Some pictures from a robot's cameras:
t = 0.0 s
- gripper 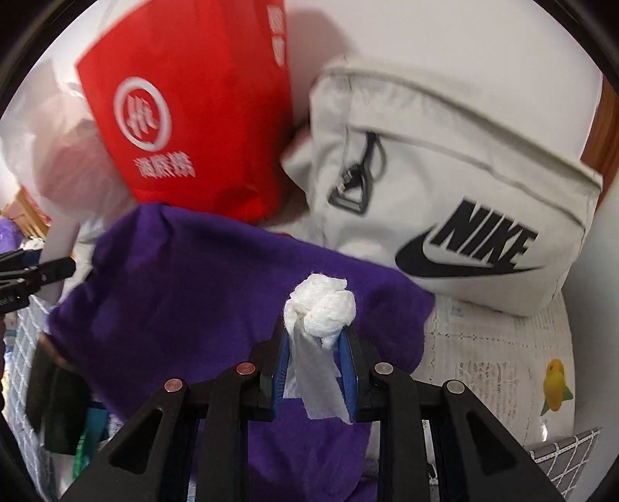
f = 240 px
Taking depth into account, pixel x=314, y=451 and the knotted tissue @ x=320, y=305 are 0.114 m apart.
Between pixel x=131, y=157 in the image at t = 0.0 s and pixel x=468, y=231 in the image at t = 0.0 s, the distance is 0.347 m.
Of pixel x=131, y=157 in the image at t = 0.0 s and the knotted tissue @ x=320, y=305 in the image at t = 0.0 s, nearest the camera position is the knotted tissue @ x=320, y=305 in the image at t = 0.0 s.
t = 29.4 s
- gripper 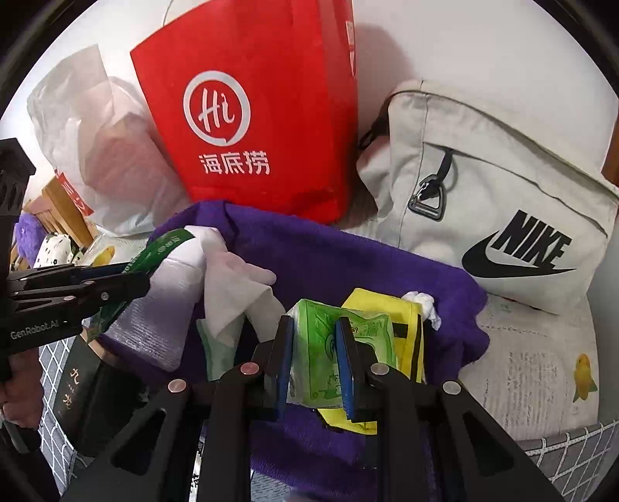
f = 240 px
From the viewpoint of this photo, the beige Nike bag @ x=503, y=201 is 0.146 m away.
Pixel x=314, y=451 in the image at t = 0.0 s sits 0.127 m from the camera.
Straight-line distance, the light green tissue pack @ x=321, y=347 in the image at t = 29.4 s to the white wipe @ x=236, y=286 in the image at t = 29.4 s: 0.078 m.
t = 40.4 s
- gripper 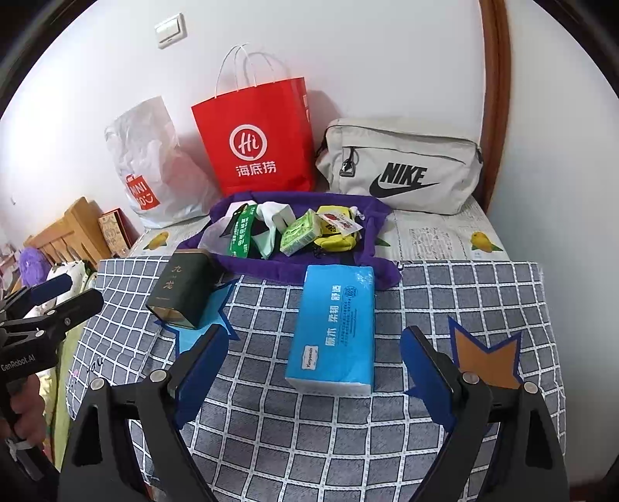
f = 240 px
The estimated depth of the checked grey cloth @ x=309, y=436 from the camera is 0.215 m.
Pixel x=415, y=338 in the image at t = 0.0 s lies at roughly 0.151 m from the camera.
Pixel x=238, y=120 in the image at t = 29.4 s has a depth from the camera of 0.187 m.
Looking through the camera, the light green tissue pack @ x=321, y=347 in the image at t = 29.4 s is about 0.107 m away.
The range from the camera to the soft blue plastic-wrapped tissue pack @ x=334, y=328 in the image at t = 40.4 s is 0.248 m.
